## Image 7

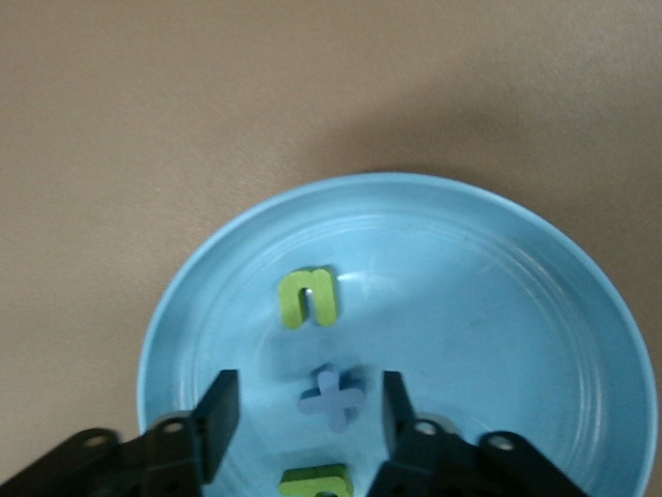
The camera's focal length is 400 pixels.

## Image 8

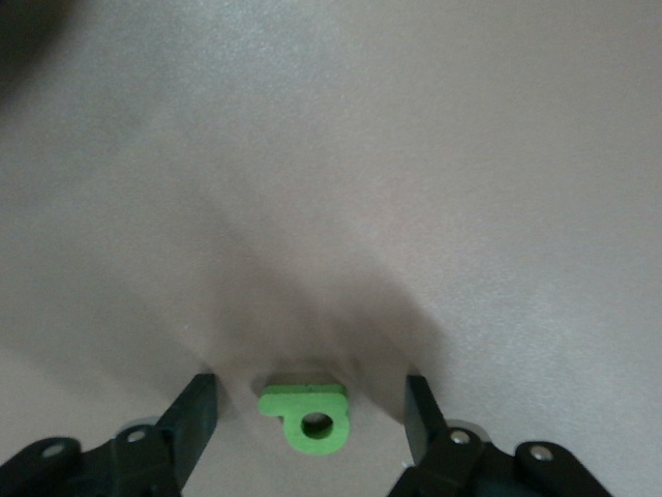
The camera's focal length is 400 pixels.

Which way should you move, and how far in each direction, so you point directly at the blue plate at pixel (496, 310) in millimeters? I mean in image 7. Right by 77 mm and up by 38 mm
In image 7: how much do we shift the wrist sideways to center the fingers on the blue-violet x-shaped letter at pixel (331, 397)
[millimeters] Right by 9 mm
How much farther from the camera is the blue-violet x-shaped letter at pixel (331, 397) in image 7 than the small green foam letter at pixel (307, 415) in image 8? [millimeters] 27 mm
